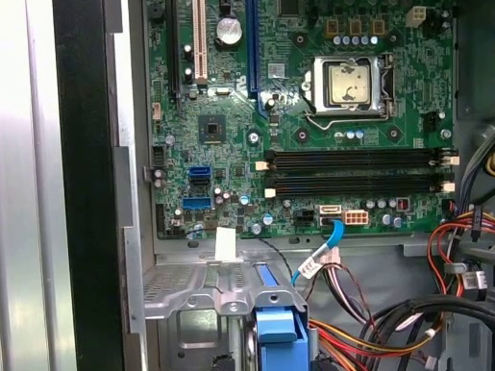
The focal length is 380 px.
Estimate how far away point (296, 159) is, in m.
0.301
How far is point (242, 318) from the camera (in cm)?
17.4
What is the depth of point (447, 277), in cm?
30.3
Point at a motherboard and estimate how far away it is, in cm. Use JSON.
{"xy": [301, 109], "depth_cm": 30.3}
